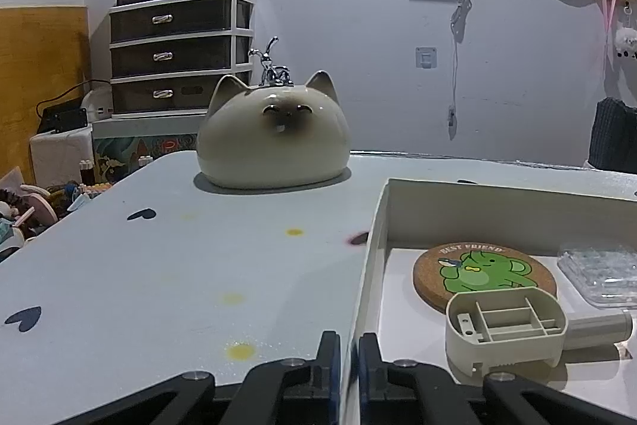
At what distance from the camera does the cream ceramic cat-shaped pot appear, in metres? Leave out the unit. 0.452
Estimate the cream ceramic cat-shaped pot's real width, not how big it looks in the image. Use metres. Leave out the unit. 0.168
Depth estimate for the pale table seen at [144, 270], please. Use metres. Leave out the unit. 0.306
